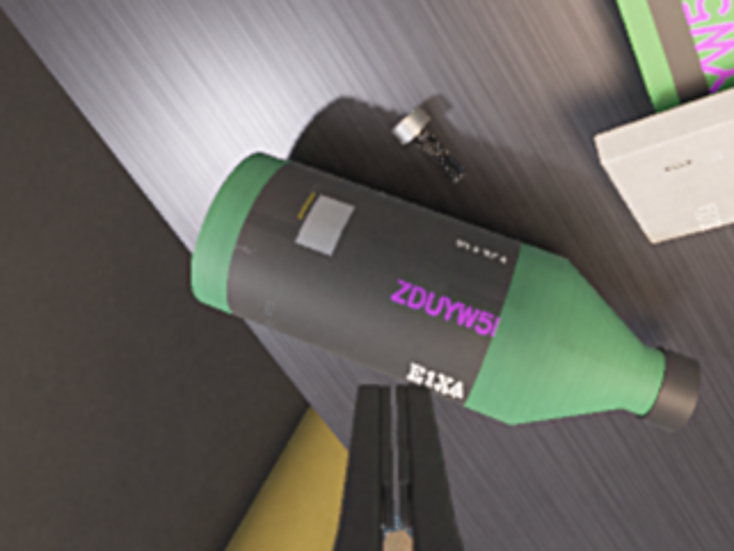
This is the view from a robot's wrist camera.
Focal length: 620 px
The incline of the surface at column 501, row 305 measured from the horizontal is 48 degrees.
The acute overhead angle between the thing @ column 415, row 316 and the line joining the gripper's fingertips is 15 degrees.
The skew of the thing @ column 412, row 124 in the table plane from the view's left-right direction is 43 degrees.
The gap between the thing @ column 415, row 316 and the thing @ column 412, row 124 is 1.4 centimeters.
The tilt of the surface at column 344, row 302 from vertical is 75 degrees.
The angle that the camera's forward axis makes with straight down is 37 degrees.
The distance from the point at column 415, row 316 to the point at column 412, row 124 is 7.6 centimeters.
